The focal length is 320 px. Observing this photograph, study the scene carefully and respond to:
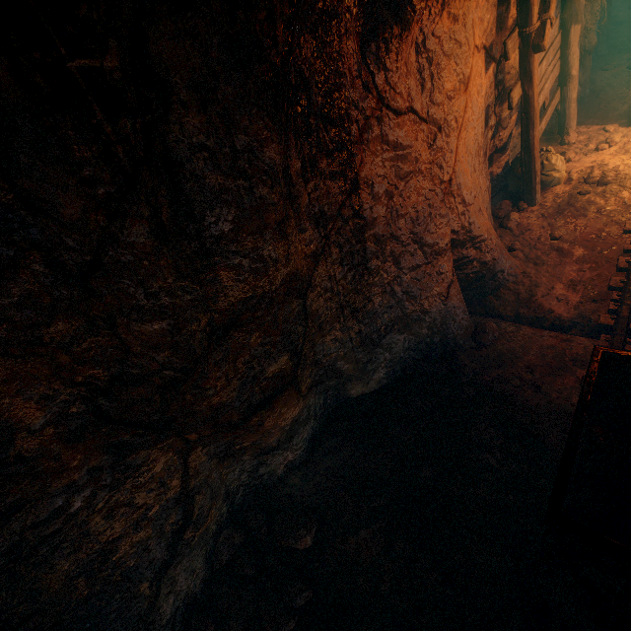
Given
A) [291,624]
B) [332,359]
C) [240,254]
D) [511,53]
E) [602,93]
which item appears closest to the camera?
[240,254]

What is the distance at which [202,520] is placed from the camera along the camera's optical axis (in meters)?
2.95

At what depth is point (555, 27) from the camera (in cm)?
573

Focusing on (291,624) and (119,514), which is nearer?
(119,514)

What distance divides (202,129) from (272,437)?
2909 millimetres

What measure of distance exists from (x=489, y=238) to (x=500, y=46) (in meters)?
2.93

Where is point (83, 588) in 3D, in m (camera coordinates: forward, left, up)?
(2.21, 1.63, -1.91)

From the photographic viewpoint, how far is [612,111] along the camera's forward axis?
7047mm

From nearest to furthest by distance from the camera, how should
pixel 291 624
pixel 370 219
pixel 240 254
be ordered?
1. pixel 240 254
2. pixel 291 624
3. pixel 370 219

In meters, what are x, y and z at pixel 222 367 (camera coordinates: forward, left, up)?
(2.38, 0.70, -0.39)

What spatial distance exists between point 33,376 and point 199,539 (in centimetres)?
222

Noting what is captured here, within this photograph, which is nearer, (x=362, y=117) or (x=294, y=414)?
(x=362, y=117)

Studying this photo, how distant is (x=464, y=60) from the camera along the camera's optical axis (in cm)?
392

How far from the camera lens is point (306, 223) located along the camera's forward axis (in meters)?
2.89

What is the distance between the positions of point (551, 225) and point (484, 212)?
158cm

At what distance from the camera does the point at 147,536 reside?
2539 mm

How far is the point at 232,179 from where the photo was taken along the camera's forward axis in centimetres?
204

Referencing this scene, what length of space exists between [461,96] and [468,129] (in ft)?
2.06

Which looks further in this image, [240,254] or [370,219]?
[370,219]

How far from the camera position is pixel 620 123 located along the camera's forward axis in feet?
22.3

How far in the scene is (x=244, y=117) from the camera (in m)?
1.90

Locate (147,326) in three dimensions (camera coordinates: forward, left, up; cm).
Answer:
(179, 95, -6)

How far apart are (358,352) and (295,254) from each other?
192 centimetres
